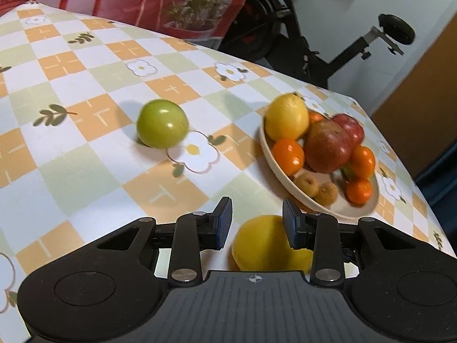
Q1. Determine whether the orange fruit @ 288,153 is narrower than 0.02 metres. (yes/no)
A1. No

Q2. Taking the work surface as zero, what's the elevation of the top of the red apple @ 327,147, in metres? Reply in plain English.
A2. Its top is 0.061 metres up.

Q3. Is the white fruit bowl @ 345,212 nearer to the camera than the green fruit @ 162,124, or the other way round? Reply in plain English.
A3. Looks like the green fruit.

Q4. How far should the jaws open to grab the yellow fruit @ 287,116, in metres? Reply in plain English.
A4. Approximately 0.052 metres.

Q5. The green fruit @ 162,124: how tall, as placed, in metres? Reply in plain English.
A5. Its top is 0.042 metres up.

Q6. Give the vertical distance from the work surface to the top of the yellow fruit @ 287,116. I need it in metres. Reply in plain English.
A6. It reaches 0.062 metres.

